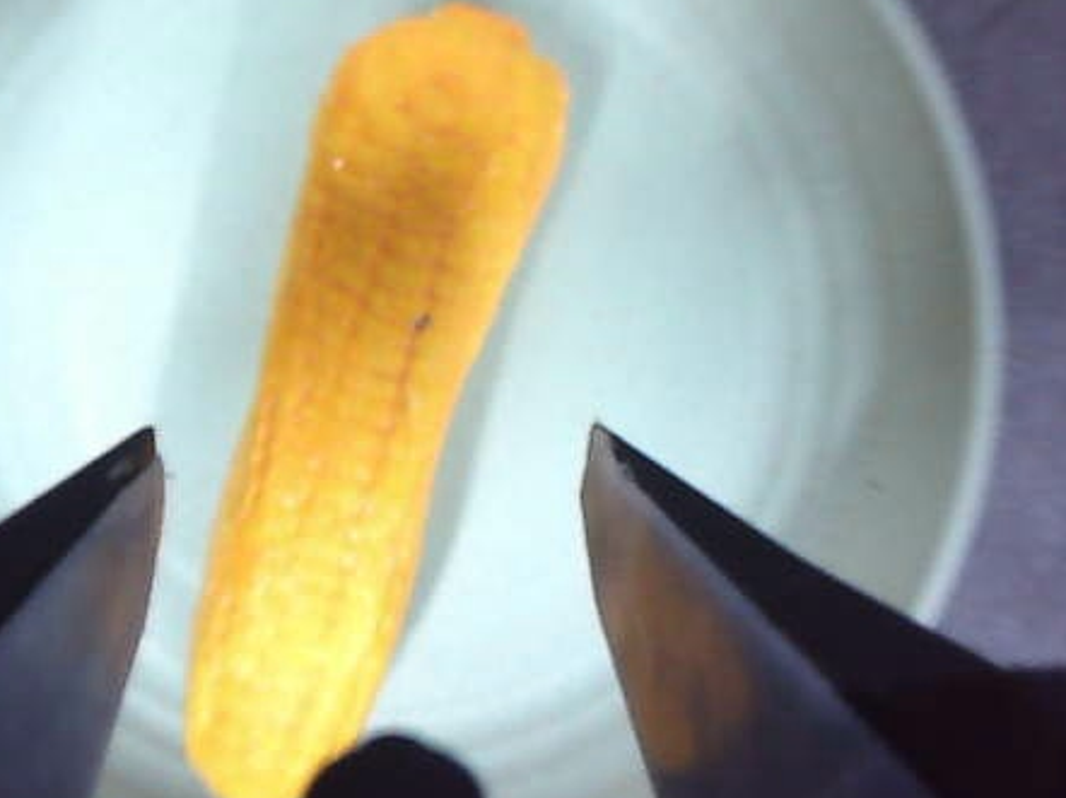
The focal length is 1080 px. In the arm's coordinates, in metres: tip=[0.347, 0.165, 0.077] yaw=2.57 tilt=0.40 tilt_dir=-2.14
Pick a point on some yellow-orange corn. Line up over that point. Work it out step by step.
Yellow-orange corn: at (435, 150)
Where the gripper would land: (373, 421)
Offset right in the image ≈ 0.009 m
Offset up in the image ≈ 0.041 m
Image right, in the arm's axes = (cos(yaw), sin(yaw)) = (cos(2.57), sin(2.57)) = (-0.841, 0.541)
Image up, in the arm's axes = (-sin(yaw), cos(yaw)) = (-0.541, -0.841)
Move = offset right × image right + offset up × image up = 0.009 × (-0.841, 0.541) + 0.041 × (-0.541, -0.841) = (-0.030, -0.030) m
Target = tip + move = (0.347, 0.165) + (-0.030, -0.030) = (0.317, 0.135) m
Length of the move = √((-0.030)² + (-0.030)²) = 0.042 m
Lined up to begin with (within 0.02 m)? 0.042 ≥ 0.02, so no
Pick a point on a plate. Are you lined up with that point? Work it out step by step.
Plate: at (27, 206)
Where the gripper would land: (373, 421)
Offset right in the image ≈ -0.063 m
Offset up in the image ≈ 0.033 m
Image right, in the arm's axes = (cos(yaw), sin(yaw)) = (cos(2.57), sin(2.57)) = (-0.841, 0.541)
Image up, in the arm's axes = (-sin(yaw), cos(yaw)) = (-0.541, -0.841)
Move = offset right × image right + offset up × image up = -0.063 × (-0.841, 0.541) + 0.033 × (-0.541, -0.841) = (0.035, -0.062) m
Target = tip + move = (0.347, 0.165) + (0.035, -0.062) = (0.382, 0.103) m
Length of the move = √(0.035² + (-0.062)²) = 0.071 m
Lined up (within 0.02 m)? 0.071 ≥ 0.02, so no
